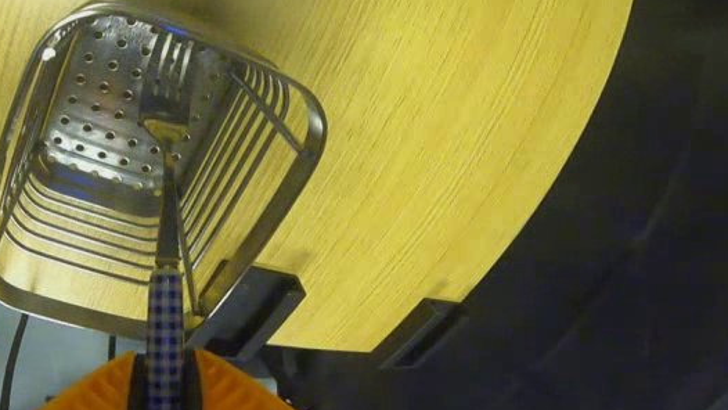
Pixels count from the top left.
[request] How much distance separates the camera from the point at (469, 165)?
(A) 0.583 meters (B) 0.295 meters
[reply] (B) 0.295 meters
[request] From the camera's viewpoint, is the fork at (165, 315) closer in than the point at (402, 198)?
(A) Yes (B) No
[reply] (A) Yes
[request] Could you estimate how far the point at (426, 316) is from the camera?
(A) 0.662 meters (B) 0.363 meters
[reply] (B) 0.363 meters
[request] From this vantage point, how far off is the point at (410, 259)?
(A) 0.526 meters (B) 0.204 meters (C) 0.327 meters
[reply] (C) 0.327 meters
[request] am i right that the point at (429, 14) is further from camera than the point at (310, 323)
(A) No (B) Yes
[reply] (A) No
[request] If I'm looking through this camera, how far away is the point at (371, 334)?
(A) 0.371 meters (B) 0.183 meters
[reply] (A) 0.371 meters
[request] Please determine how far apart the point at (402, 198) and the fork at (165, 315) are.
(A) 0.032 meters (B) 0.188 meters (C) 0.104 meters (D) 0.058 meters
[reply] (B) 0.188 meters
